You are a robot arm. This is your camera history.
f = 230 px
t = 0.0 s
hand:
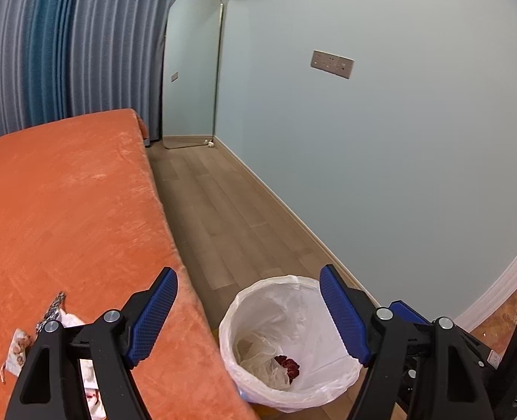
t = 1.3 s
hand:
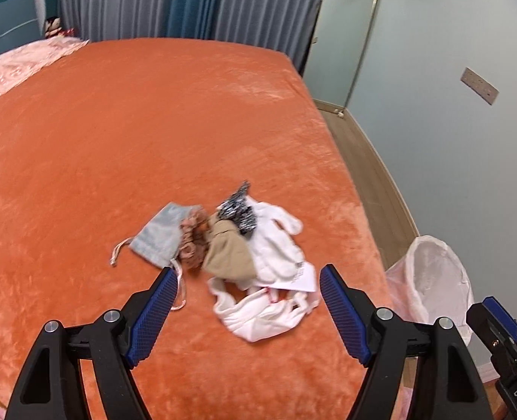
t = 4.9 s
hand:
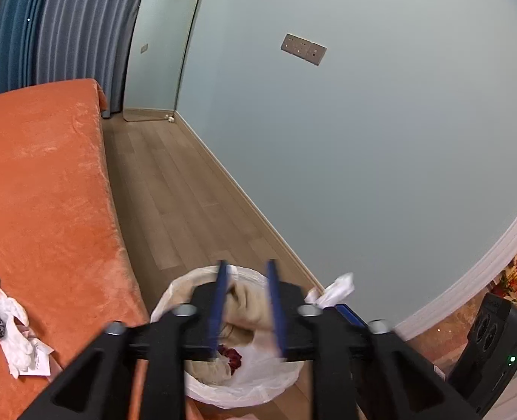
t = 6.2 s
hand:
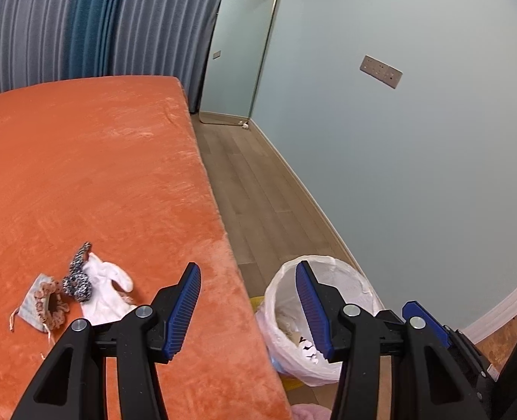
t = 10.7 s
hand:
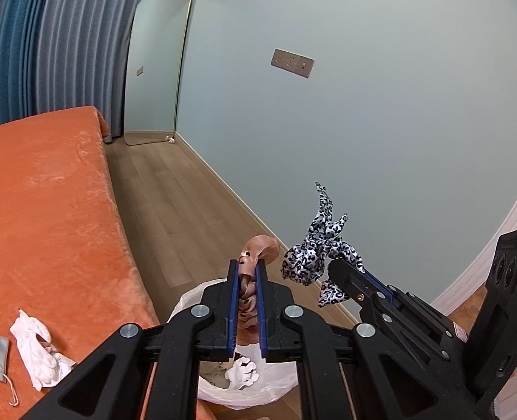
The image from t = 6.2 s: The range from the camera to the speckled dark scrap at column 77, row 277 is 258 millimetres.
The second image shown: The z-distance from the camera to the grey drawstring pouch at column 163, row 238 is 285 millimetres.
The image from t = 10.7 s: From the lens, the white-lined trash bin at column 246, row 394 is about 270 millimetres away.
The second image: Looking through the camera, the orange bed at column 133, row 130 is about 439 millimetres away.
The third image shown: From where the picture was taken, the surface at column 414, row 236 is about 697 millimetres away.
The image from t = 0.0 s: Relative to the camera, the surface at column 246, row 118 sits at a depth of 1590 millimetres.
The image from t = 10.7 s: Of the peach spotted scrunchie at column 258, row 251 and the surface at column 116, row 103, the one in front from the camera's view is the peach spotted scrunchie at column 258, row 251.
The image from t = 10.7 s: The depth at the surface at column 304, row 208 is 1088 millimetres.
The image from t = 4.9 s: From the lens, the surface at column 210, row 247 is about 1076 millimetres away.
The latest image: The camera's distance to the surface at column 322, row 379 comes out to 49 millimetres.
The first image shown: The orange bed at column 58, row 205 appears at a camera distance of 471 millimetres.
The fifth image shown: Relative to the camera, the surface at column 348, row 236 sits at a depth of 937 millimetres.
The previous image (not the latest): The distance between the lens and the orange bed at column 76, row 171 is 453 millimetres.
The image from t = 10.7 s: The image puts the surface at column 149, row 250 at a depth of 1023 millimetres.
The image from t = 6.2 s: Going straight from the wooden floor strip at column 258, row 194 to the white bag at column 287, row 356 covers 1155 millimetres.
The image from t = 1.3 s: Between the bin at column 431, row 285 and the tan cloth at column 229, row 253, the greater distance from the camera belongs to the bin.
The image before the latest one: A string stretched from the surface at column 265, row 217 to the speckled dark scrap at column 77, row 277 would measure 1065 millimetres.
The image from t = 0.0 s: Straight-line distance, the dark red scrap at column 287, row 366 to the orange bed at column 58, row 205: 742 millimetres.
